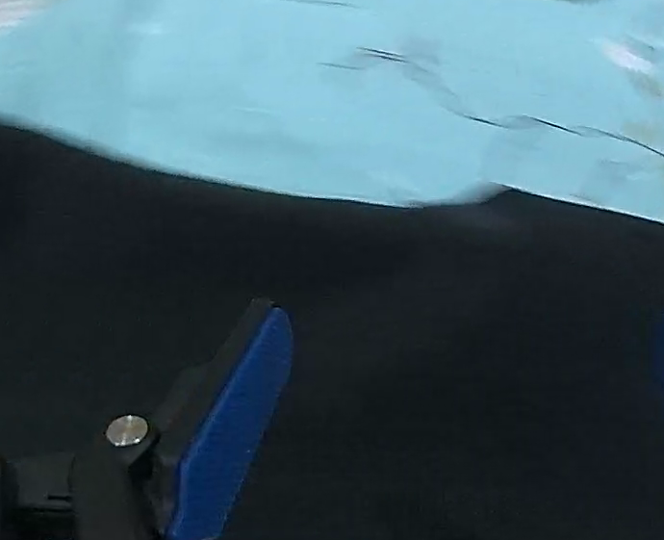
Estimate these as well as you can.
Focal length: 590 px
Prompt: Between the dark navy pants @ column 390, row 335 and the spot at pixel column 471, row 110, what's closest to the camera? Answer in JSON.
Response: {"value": "dark navy pants @ column 390, row 335"}

